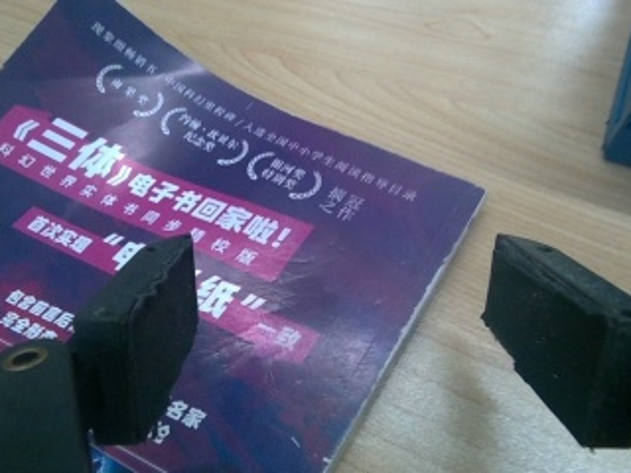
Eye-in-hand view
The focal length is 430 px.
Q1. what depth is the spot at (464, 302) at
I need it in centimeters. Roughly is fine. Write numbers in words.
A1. thirteen centimetres

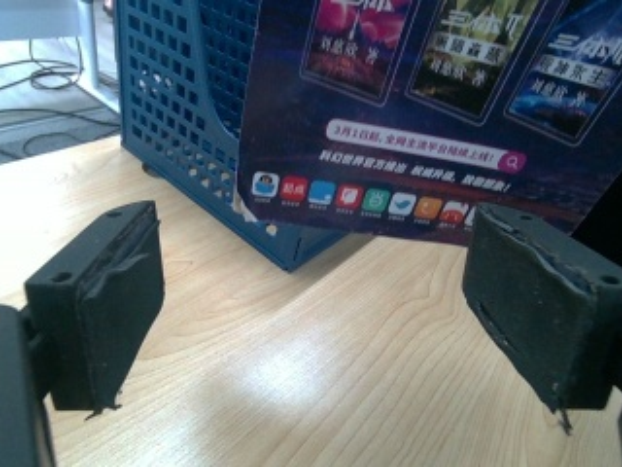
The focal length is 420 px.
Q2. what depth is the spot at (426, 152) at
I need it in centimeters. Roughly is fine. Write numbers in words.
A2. twenty-two centimetres

